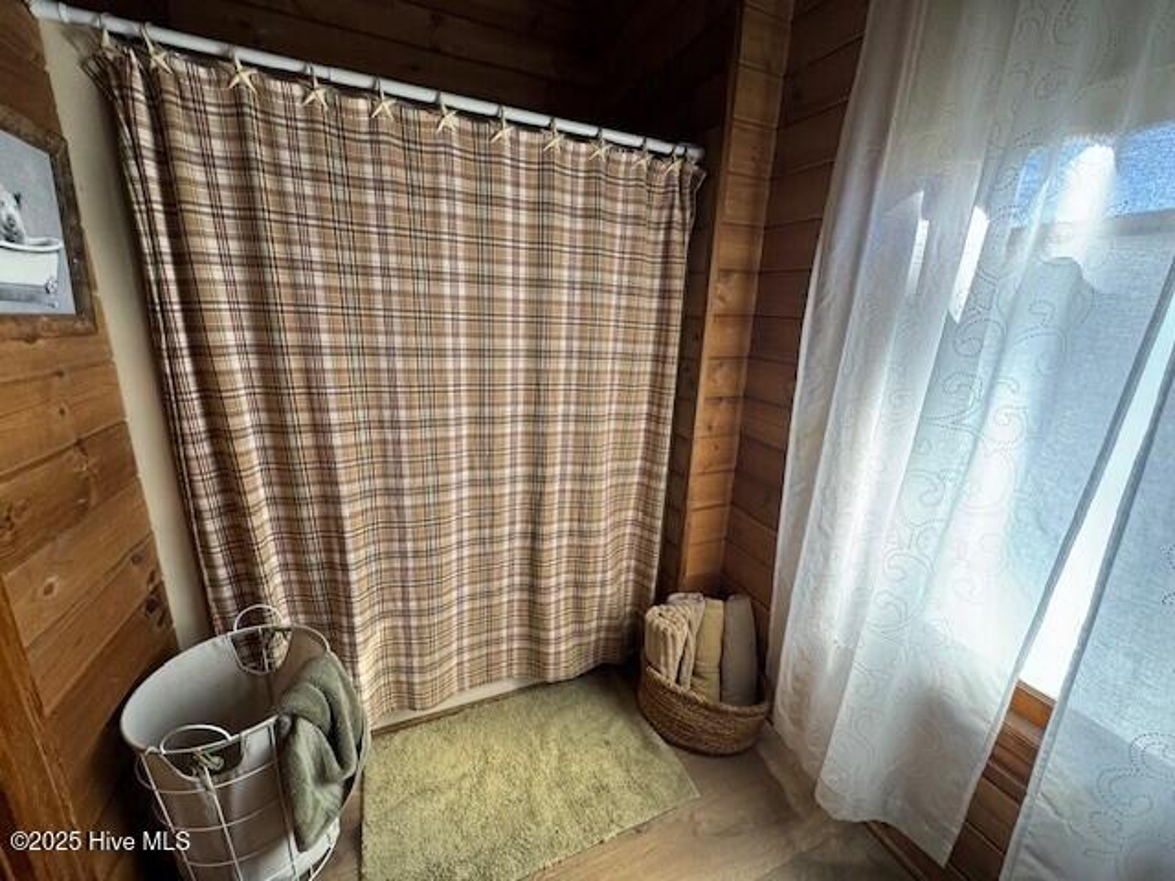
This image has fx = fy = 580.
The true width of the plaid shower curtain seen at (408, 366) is 6 ft.
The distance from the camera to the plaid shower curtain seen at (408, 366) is 5 ft.
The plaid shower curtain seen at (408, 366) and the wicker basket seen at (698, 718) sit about 5 ft from each other.
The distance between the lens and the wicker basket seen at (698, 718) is 6 ft.
